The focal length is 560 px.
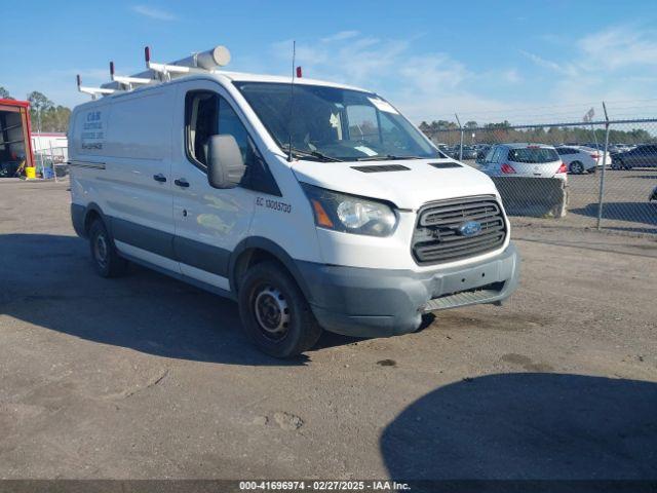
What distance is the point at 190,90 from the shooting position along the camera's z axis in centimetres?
522

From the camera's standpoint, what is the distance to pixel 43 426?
3609 millimetres

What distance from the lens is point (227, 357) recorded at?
467 centimetres

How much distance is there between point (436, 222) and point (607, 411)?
1.69 m

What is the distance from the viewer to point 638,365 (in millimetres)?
4422

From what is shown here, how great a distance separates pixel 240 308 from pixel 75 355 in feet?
4.75

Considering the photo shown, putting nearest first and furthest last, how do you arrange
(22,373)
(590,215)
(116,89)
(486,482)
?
(486,482)
(22,373)
(116,89)
(590,215)

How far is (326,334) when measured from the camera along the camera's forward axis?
17.1 ft

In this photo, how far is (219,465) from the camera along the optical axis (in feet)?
10.3

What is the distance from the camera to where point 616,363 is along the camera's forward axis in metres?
4.47

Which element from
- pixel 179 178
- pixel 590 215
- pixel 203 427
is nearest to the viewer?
pixel 203 427

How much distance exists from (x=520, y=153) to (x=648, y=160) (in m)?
11.9

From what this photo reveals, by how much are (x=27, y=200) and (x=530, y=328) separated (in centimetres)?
1767

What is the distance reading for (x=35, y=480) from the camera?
3039 mm

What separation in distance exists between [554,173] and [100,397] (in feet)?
42.0

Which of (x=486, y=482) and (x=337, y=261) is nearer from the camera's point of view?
(x=486, y=482)

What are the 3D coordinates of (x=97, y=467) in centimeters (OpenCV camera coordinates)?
(-129, 123, 315)

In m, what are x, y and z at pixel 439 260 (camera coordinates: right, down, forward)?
(0.83, 0.10, 4.19)

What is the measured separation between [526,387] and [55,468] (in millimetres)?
3080

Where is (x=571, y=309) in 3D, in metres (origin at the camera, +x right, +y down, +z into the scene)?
(2.53, 0.66, 5.89)

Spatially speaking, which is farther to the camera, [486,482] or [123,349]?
[123,349]

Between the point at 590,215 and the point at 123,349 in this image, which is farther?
the point at 590,215

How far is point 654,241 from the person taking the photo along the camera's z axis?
967 centimetres
